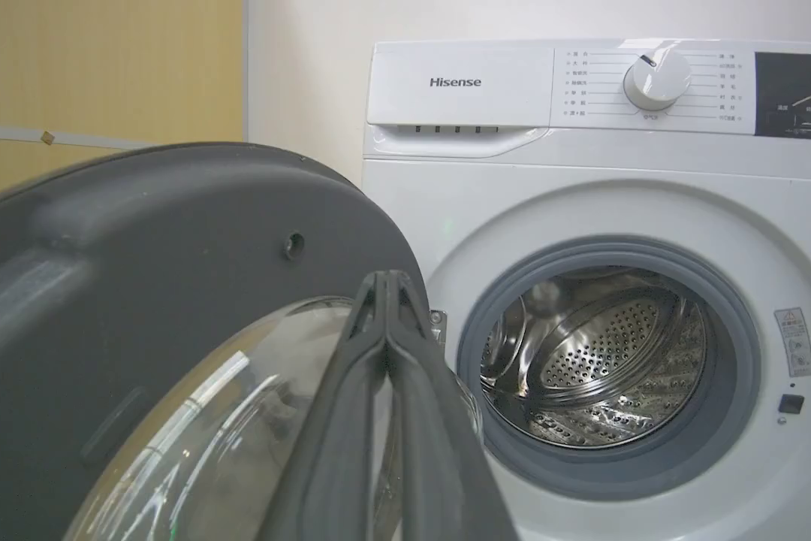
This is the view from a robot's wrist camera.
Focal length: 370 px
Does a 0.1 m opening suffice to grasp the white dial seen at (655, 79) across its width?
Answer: Yes.
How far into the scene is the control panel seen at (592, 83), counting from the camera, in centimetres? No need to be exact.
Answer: 38 cm.
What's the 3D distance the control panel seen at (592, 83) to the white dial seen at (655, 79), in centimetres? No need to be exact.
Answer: 6 cm.
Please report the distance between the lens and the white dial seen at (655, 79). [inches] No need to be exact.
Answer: 14 in.
